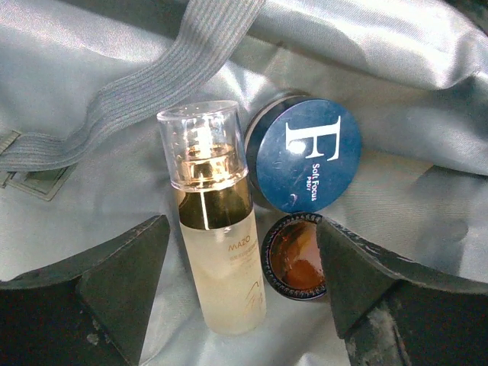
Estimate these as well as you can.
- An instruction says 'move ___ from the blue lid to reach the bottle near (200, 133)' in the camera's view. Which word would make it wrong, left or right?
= right
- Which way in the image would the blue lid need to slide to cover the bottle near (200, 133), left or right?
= left
